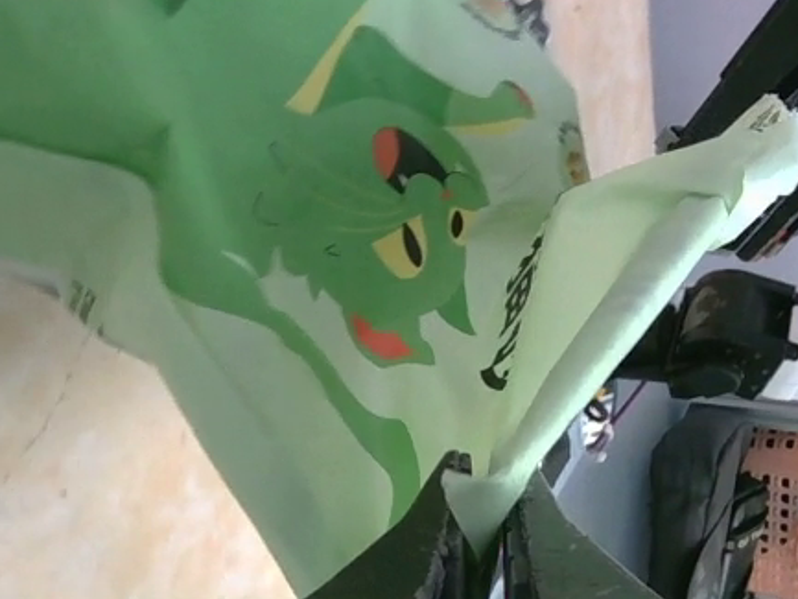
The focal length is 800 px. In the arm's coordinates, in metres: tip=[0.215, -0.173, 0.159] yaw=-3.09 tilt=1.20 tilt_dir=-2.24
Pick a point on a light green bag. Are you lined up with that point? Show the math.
Light green bag: at (196, 104)
Where the gripper would land, going straight down: (15, 411)
Gap right in the picture ≈ 0.015 m
Gap up in the picture ≈ 0.082 m
Picture right, in the arm's axes = (cos(yaw), sin(yaw)) = (cos(-3.09), sin(-3.09)) = (-0.999, -0.052)
Picture up, in the arm's axes = (-sin(yaw), cos(yaw)) = (0.052, -0.999)
Move = gap right × picture right + gap up × picture up = 0.015 × (-0.999, -0.052) + 0.082 × (0.052, -0.999) = (-0.011, -0.083) m
New position = tip + move = (0.215, -0.173) + (-0.011, -0.083) = (0.204, -0.256) m
Length of the move = √((-0.011)² + (-0.083)²) = 0.084 m
Lined up (within 0.02 m)? 0.084 ≥ 0.02, so no
